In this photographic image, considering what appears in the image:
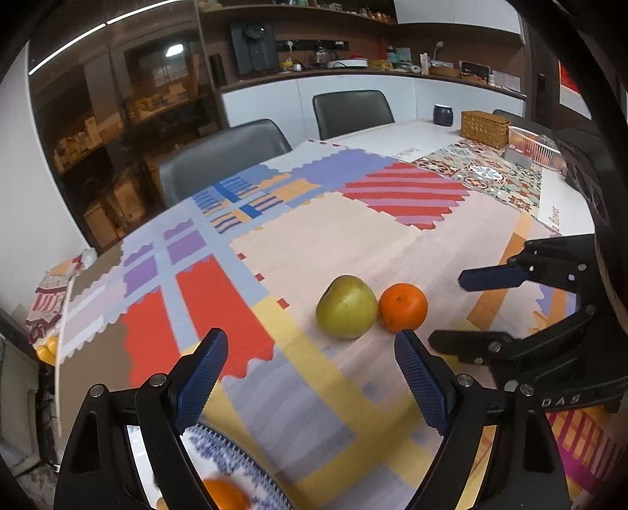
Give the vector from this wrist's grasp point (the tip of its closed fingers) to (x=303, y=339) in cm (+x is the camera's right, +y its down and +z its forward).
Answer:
(-0.7, 2.8, 7.2)

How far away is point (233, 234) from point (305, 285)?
156 mm

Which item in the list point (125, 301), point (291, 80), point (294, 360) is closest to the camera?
point (294, 360)

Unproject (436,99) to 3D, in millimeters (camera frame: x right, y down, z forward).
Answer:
(995, -1337, 1382)

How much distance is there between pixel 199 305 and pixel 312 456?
0.632 ft

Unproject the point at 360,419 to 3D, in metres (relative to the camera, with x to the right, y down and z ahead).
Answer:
(0.035, 0.109, 0.145)

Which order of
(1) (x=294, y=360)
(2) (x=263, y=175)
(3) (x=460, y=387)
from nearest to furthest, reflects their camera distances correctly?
1. (3) (x=460, y=387)
2. (1) (x=294, y=360)
3. (2) (x=263, y=175)

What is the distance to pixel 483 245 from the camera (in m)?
0.25

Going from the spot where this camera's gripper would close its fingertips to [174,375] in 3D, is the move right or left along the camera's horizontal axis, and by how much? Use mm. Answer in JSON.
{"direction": "left", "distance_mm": 50}

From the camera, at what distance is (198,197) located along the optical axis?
47.6 cm

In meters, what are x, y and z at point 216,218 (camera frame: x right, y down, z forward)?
(-0.163, -0.083, 0.385)

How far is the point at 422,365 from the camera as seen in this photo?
8.1cm

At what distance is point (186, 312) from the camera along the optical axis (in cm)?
24.2

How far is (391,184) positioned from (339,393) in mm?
349

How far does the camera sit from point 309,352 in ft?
0.63

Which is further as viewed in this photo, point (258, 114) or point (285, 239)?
point (258, 114)

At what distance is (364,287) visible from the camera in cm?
18.0

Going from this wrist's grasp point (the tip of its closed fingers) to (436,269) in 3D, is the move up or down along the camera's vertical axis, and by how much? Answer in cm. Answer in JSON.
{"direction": "up", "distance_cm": 3.2}

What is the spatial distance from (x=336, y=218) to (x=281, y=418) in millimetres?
258

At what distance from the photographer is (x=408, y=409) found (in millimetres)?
144

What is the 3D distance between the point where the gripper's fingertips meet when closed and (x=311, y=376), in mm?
69

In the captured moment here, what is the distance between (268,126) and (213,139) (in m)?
0.16

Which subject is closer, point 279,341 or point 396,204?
point 279,341

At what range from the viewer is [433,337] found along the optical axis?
131 millimetres

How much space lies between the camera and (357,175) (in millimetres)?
430

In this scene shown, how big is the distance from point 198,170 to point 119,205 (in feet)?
2.51
